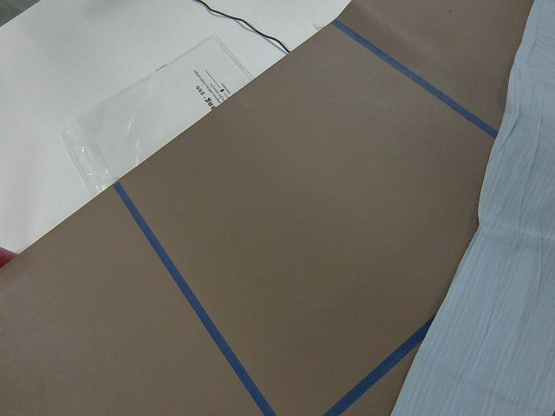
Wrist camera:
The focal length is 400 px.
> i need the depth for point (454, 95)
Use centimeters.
The camera is 51.7 centimeters from point (454, 95).
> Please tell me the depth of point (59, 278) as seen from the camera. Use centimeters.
Maybe 51.4 centimeters.
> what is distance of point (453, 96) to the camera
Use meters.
Maybe 0.517 meters.
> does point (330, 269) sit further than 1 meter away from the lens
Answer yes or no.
no
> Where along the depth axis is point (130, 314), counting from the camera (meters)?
It's 0.477 meters away.
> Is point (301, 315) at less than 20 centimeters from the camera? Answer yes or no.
no
